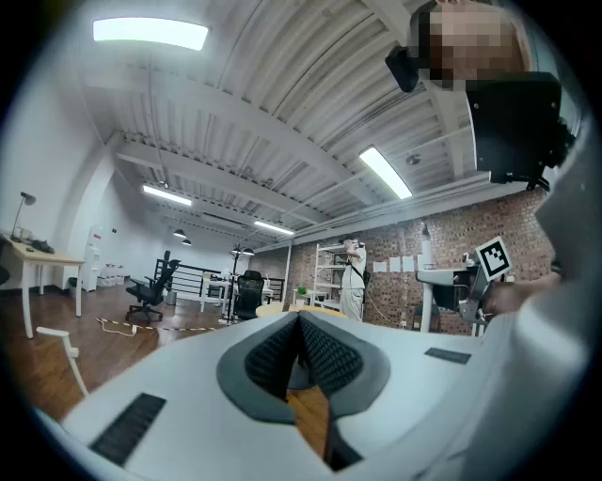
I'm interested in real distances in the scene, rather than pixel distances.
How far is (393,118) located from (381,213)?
7.267ft

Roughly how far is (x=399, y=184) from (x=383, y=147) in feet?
2.418

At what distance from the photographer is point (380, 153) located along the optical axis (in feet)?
4.733

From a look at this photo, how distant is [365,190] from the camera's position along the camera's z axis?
303.7 centimetres

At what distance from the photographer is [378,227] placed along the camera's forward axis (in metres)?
3.565

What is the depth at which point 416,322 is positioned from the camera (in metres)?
2.190

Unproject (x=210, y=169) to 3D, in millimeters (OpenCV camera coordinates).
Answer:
(-2103, -1532, 2735)

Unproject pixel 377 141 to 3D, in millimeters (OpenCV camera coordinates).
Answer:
(1243, -1578, 1931)

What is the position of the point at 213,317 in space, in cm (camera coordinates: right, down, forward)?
(-226.4, 205.1, 296.8)

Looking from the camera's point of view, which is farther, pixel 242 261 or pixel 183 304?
pixel 242 261

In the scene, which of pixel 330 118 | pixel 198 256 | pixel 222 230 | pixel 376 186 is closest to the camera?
pixel 330 118

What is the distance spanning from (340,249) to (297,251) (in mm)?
2723

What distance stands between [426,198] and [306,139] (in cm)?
265.4

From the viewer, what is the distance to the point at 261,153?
8.094ft

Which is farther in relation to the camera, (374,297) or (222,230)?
(222,230)

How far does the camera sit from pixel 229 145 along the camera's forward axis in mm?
2244

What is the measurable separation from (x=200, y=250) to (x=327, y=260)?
5369 millimetres

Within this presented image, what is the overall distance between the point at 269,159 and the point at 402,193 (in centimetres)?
258.0

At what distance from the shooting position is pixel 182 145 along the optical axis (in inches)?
82.14

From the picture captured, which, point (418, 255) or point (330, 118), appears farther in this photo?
point (418, 255)

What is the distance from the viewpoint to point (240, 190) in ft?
10.327

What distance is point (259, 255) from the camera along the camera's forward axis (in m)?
8.071

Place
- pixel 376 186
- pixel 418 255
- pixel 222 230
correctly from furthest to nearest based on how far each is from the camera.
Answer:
pixel 222 230 → pixel 376 186 → pixel 418 255
